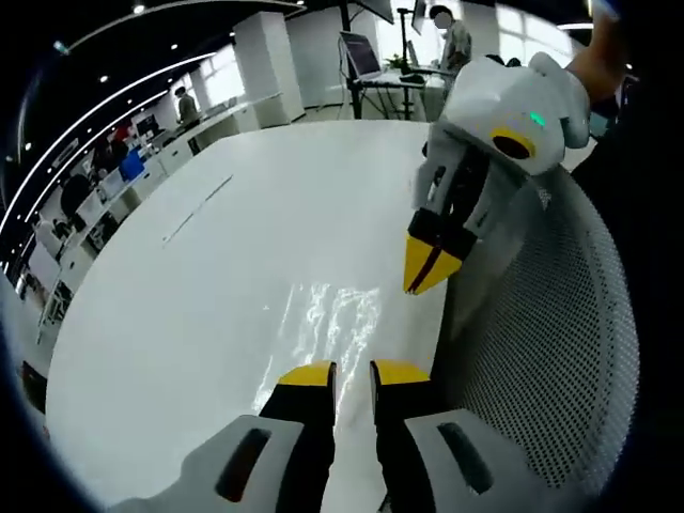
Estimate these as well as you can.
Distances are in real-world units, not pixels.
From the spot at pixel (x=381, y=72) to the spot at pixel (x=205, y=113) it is four hundred forty-nine centimetres.
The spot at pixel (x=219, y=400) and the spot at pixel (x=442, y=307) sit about twenty-eight centimetres from each other.
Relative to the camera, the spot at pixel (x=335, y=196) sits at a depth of forty-one centimetres.
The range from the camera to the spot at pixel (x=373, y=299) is twenty-six centimetres.
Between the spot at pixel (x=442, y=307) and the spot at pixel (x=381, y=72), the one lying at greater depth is the spot at pixel (x=381, y=72).
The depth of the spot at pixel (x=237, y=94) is three hundred fifty-five centimetres.
